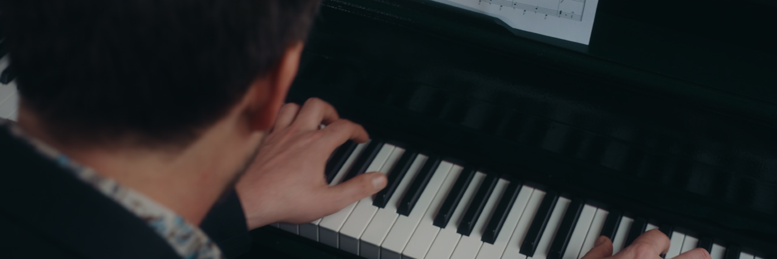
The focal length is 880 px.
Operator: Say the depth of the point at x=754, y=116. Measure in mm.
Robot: 891 millimetres, roughly.
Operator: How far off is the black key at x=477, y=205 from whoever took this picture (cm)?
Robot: It's roughly 103.4 centimetres from the lens.
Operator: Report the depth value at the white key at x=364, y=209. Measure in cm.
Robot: Roughly 102.8 centimetres.
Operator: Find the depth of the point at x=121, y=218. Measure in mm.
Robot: Looks like 672 millimetres.
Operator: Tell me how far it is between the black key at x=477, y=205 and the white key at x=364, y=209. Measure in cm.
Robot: It comes to 13.3 centimetres.
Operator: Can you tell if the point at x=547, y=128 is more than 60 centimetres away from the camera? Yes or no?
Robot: yes
